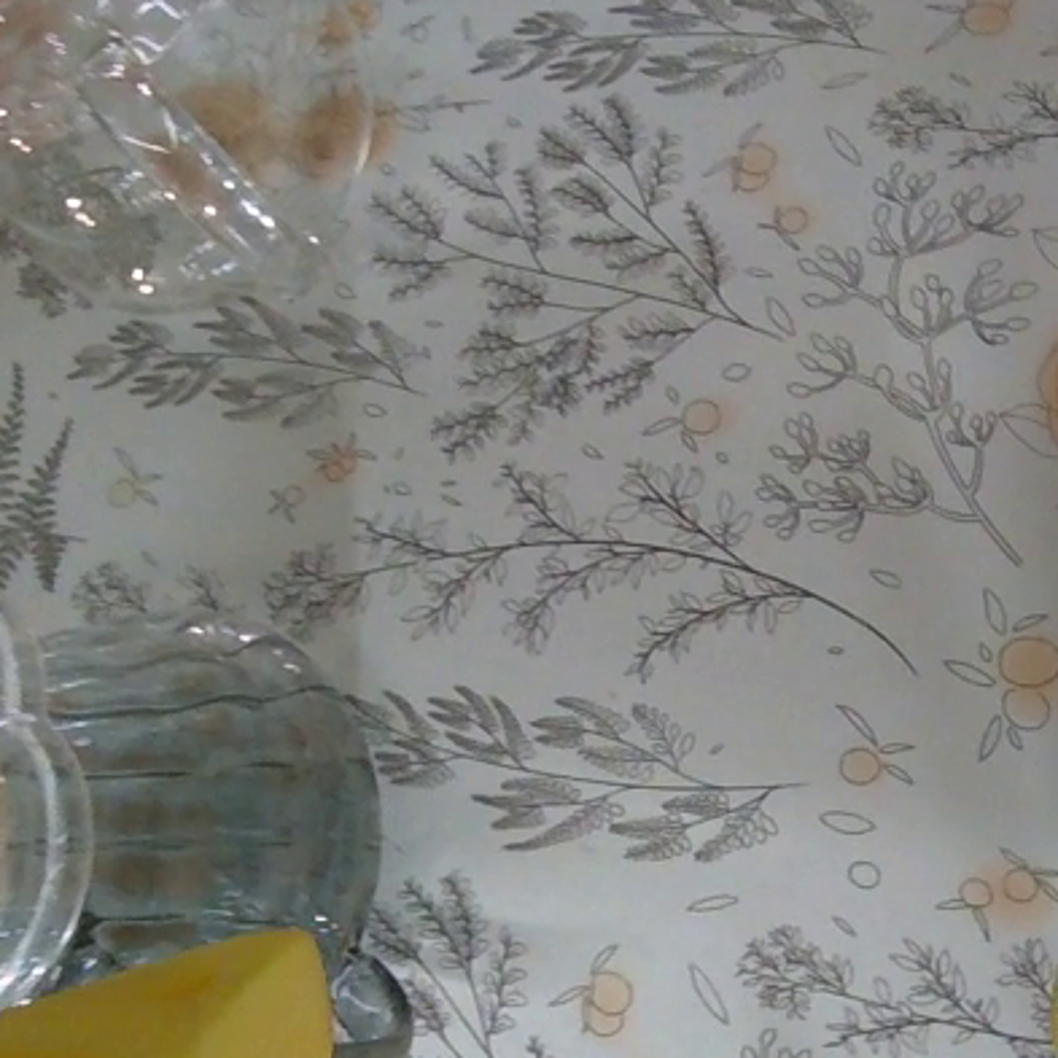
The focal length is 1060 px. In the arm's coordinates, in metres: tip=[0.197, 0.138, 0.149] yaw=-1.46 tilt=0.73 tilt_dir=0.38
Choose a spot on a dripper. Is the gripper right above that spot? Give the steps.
Dripper: at (52, 792)
Where the gripper would land: (832, 902)
Error right in the picture: about -0.105 m
Error up in the picture: about 0.020 m
Picture right, in the arm's axes = (cos(yaw), sin(yaw)) = (cos(-1.46), sin(-1.46)) = (0.111, -0.994)
Picture up, in the arm's axes = (-sin(yaw), cos(yaw)) = (0.994, 0.111)
Move = error right * picture right + error up * picture up = -0.105 * (0.111, -0.994) + 0.020 * (0.994, 0.111) = (0.008, 0.107) m
Target = tip + move = (0.197, 0.138) + (0.008, 0.107) = (0.205, 0.245) m
Length of the move = sqrt(0.008^2 + 0.107^2) = 0.107 m
Lined up (within 0.02 m)? 0.107 >= 0.02, so no
